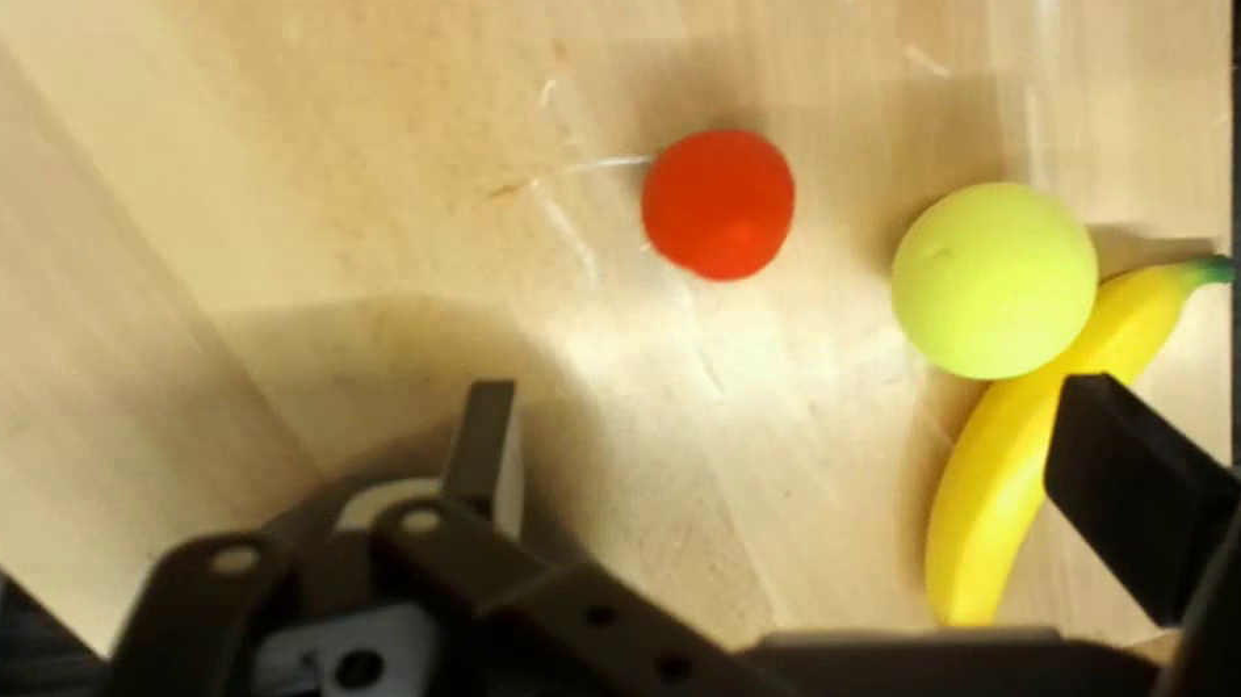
Prompt: Which border of the frame, right or left, lies furthest from the banana?
Response: Left

Prompt: Would a line sliding down from the top of the photo reach the banana before the yellow ball?
Response: No

Prompt: If the items were numbered upward starting from the bottom of the picture, which of the banana or the yellow ball gets the larger number?
Response: The yellow ball

